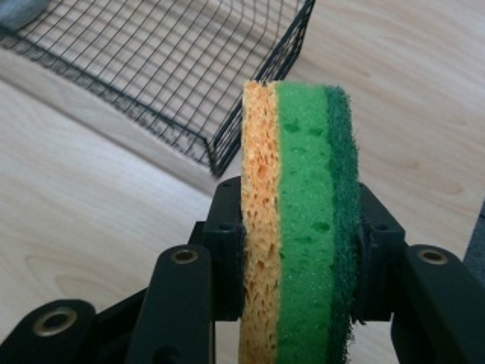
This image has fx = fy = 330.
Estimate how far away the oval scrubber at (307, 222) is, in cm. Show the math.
Real size: about 2.7 cm
Endpoints: (244, 221), (357, 223)
Size in pixels = sqrt((357 - 244)^2 + (223 - 221)^2) = 113 px
Depth = focal length * real size / size in pixels = 330 * 2.7 / 113 = 7.9 cm
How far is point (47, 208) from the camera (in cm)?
25.1
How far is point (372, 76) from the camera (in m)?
0.30
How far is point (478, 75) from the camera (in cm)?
31.5
